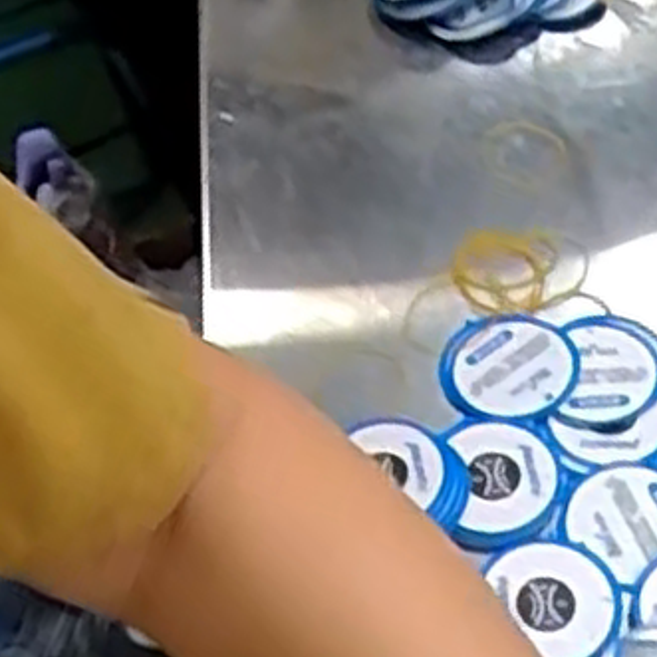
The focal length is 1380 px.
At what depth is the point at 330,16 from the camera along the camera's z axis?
660mm

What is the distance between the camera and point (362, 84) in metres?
0.612

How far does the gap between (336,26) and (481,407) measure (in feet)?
0.744

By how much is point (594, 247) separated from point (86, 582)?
278mm

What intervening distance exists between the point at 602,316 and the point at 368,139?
0.142 meters

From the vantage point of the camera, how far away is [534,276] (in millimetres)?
551

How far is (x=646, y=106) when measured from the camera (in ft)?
1.942

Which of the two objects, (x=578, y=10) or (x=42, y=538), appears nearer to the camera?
(x=42, y=538)

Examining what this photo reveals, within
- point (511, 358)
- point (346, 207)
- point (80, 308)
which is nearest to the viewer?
point (80, 308)

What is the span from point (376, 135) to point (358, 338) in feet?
0.314

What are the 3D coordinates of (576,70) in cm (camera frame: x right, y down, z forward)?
(11.1, -11.5, 61.2)

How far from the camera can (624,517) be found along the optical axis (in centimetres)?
47.2

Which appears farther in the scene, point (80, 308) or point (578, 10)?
point (578, 10)

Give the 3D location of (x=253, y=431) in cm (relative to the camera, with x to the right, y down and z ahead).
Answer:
(-2.0, 2.7, 36.1)

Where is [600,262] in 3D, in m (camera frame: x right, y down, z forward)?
(0.109, -0.026, 0.550)

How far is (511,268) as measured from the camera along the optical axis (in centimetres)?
55.3

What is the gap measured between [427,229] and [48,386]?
11.23 inches

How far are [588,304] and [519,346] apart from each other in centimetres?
3.6

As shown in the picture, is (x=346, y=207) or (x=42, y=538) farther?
(x=346, y=207)

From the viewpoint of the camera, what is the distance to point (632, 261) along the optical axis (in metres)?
0.547

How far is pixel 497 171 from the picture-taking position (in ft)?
1.935

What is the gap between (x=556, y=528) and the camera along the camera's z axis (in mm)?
472

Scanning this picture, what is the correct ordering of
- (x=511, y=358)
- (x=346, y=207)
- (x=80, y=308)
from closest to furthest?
1. (x=80, y=308)
2. (x=511, y=358)
3. (x=346, y=207)
